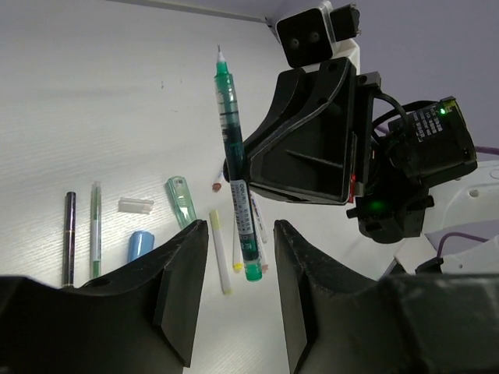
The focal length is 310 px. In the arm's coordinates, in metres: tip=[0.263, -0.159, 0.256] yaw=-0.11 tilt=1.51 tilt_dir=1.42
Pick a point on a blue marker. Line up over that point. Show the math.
Blue marker: pixel (140, 244)
Going straight down, the gripper lands at: (118, 319)
Error right in the image ≈ 0.003 m
Error up in the image ≈ 0.082 m
Image right, in the arm's axes = (cos(yaw), sin(yaw)) = (cos(-0.11), sin(-0.11)) = (0.994, -0.110)
Image up, in the arm's axes = (-sin(yaw), cos(yaw)) = (0.110, 0.994)
Move = error right × image right + error up × image up = 0.003 × (0.994, -0.110) + 0.082 × (0.110, 0.994) = (0.012, 0.081) m
New position = tip + move = (0.263, -0.159) + (0.012, 0.081) = (0.275, -0.078) m
Length of the move = √(0.012² + 0.081²) = 0.082 m
Lined up to begin with (within 0.02 m)? 0.082 ≥ 0.02, so no
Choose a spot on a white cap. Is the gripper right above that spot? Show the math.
White cap: pixel (136, 206)
Going straight down, the gripper lands at: (118, 319)
Error right in the image ≈ -0.011 m (measured in the arm's xy plane; from this camera angle, the point appears right of the landing spot)
Error up in the image ≈ 0.137 m
Image right, in the arm's axes = (cos(yaw), sin(yaw)) = (cos(-0.11), sin(-0.11)) = (0.994, -0.110)
Image up, in the arm's axes = (-sin(yaw), cos(yaw)) = (0.110, 0.994)
Move = error right × image right + error up × image up = -0.011 × (0.994, -0.110) + 0.137 × (0.110, 0.994) = (0.004, 0.137) m
New position = tip + move = (0.263, -0.159) + (0.004, 0.137) = (0.267, -0.022) m
Length of the move = √(0.004² + 0.137²) = 0.137 m
Lined up (within 0.02 m)? 0.137 ≥ 0.02, so no
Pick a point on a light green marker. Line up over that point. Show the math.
Light green marker: pixel (181, 201)
Going straight down, the gripper lands at: (118, 319)
Error right in the image ≈ 0.046 m
Error up in the image ≈ 0.160 m
Image right, in the arm's axes = (cos(yaw), sin(yaw)) = (cos(-0.11), sin(-0.11)) = (0.994, -0.110)
Image up, in the arm's axes = (-sin(yaw), cos(yaw)) = (0.110, 0.994)
Move = error right × image right + error up × image up = 0.046 × (0.994, -0.110) + 0.160 × (0.110, 0.994) = (0.063, 0.154) m
New position = tip + move = (0.263, -0.159) + (0.063, 0.154) = (0.326, -0.005) m
Length of the move = √(0.063² + 0.154²) = 0.166 m
Lined up to begin with (within 0.02 m)? 0.166 ≥ 0.02, so no
